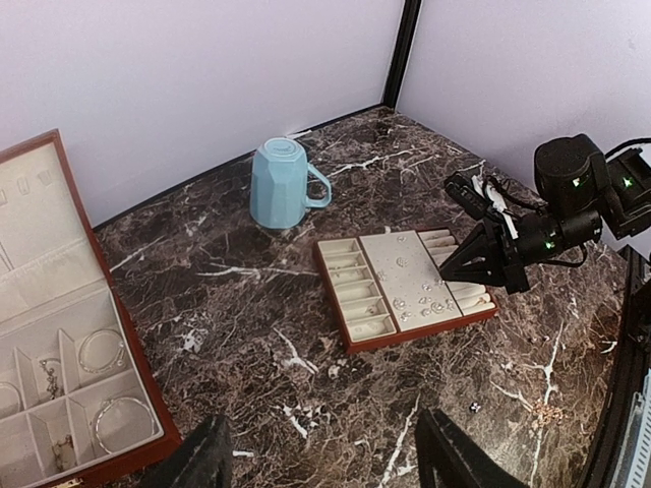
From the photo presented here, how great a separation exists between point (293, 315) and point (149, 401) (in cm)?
19.4

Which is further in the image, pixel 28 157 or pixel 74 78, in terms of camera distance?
pixel 74 78

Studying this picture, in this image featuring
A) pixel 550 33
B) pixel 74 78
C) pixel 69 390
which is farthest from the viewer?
pixel 550 33

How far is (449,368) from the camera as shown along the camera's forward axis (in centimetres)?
37.1

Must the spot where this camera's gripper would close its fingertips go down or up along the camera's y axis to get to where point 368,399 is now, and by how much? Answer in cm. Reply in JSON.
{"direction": "down", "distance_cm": 10.6}

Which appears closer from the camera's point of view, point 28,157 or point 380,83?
point 28,157

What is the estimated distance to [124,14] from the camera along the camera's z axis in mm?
321

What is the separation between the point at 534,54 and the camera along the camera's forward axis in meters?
0.57

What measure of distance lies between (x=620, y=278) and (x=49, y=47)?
0.99 meters

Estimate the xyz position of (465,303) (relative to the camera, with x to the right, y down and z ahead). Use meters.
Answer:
(0.187, 0.073, 0.411)

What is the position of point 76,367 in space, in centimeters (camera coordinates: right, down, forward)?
(-26.3, 13.3, 30.4)

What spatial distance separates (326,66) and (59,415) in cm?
72.5

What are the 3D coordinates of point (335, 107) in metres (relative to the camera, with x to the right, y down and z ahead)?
(0.041, -0.317, 0.757)

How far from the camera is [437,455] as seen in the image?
66 millimetres

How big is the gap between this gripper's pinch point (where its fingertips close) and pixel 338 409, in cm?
26.3

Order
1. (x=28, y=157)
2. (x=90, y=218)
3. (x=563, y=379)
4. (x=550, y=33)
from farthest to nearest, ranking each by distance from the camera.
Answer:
1. (x=550, y=33)
2. (x=90, y=218)
3. (x=563, y=379)
4. (x=28, y=157)

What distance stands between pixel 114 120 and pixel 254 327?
0.34 m

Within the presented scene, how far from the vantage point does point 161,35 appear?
37.6cm

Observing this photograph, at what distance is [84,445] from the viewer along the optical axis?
0.790 ft

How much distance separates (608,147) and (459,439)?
0.80m

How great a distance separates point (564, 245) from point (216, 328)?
40.0cm

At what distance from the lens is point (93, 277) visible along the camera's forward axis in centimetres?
31.9

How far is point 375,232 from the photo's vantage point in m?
0.51

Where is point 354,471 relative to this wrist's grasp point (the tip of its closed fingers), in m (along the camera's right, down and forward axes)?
(0.033, 0.161, 0.193)

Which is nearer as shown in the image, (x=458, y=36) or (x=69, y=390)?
(x=69, y=390)

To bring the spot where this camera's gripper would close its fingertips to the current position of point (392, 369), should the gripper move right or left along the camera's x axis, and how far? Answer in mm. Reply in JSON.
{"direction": "right", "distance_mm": 81}

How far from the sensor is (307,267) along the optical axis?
0.45m
